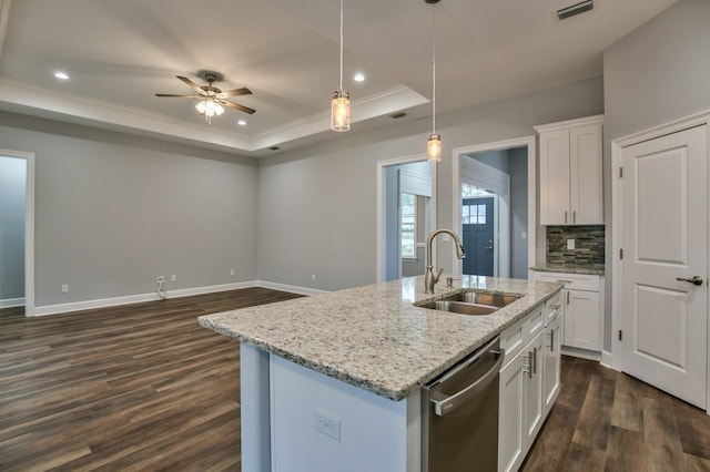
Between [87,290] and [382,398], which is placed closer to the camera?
[382,398]

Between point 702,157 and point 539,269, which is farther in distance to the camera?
point 539,269

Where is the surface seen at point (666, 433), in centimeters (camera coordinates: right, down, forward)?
(197, 126, 217)

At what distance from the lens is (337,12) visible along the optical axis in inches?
103

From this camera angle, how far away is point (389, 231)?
6.16 meters

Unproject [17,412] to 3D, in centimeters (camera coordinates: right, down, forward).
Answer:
(-236, 124, 239)

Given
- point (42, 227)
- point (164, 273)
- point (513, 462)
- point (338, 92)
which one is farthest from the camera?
point (164, 273)

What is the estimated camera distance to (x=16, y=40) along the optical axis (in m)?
3.49

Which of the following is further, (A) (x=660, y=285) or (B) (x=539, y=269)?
(B) (x=539, y=269)

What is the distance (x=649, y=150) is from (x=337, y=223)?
4.38 metres

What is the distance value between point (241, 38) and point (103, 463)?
3.59m

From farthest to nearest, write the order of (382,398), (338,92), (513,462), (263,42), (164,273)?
(164,273) > (263,42) > (338,92) > (513,462) > (382,398)

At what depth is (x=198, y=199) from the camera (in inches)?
268

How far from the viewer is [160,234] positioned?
6297 mm

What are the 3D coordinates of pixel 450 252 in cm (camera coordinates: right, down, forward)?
(135, 23, 480)

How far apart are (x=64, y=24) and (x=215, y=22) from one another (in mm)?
1439

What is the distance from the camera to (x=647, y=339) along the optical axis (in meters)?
2.88

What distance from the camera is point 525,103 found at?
4168mm

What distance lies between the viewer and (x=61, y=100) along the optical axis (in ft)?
15.9

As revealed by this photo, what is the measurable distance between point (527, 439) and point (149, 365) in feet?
10.5

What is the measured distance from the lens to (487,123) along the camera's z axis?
14.6 feet

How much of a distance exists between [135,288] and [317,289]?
318 cm

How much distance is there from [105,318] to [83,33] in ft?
12.0
